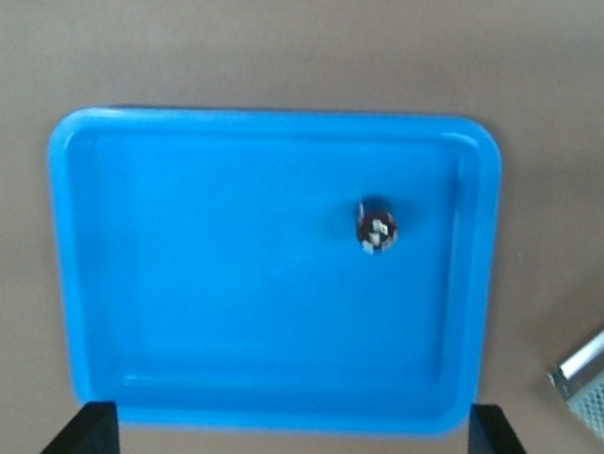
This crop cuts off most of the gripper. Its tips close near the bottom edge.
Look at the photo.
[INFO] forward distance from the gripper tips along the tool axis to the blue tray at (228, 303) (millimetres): 321
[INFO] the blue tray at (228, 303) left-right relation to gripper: left
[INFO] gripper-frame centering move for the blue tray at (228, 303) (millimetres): left 74, down 42
